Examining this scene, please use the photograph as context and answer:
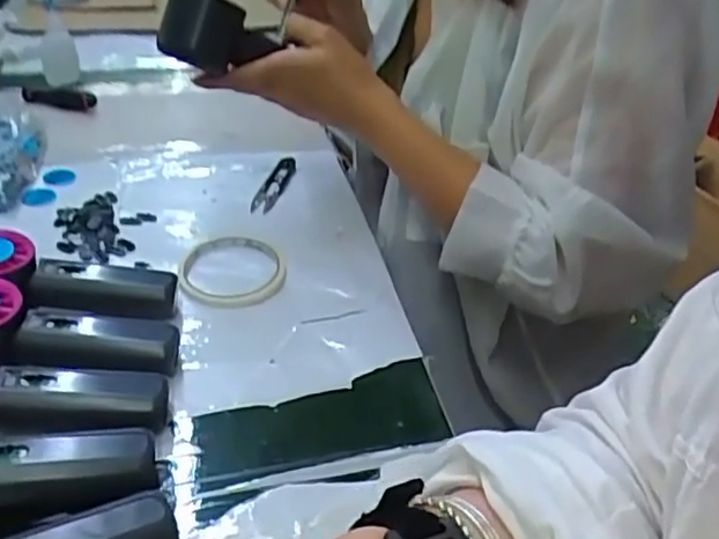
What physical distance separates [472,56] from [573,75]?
0.291 feet

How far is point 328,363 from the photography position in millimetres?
514

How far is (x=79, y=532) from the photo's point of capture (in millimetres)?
372

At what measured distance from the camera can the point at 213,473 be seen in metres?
0.418

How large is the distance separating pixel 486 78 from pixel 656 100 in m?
0.126

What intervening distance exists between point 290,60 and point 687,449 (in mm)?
398

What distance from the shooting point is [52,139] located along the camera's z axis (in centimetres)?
82.9

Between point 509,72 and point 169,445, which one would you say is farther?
point 509,72

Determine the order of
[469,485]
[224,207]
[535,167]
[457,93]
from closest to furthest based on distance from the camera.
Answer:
[469,485]
[535,167]
[457,93]
[224,207]

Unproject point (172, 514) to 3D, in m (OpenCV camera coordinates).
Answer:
(-0.103, 0.135, 0.395)

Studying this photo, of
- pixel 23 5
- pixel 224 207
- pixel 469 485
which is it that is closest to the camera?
pixel 469 485

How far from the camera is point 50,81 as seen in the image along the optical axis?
947 millimetres

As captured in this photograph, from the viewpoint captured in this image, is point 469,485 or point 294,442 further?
point 294,442

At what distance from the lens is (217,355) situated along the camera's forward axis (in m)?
0.506

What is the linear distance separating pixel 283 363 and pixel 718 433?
307 mm

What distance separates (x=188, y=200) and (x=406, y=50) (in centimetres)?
26.9

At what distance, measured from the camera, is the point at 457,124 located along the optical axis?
1.799 ft

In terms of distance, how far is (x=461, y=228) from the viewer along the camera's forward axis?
53.1 cm

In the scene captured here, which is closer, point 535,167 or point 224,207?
point 535,167

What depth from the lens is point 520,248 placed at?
52.2cm

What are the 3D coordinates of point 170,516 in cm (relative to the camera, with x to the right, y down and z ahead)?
(-10.4, 13.6, 39.3)

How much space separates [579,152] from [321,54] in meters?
0.203

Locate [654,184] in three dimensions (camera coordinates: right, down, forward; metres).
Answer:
(0.207, -0.060, 0.500)
